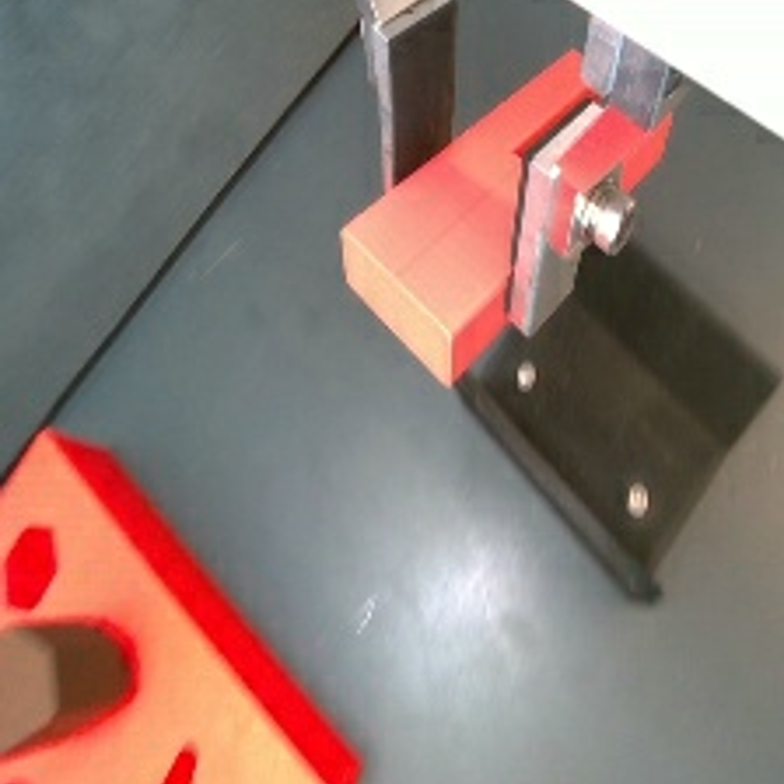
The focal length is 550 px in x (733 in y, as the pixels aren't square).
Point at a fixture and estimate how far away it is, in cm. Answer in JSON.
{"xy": [645, 421], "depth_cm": 29.2}
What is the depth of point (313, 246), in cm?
36.9
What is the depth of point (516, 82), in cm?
36.8
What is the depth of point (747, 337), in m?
0.298
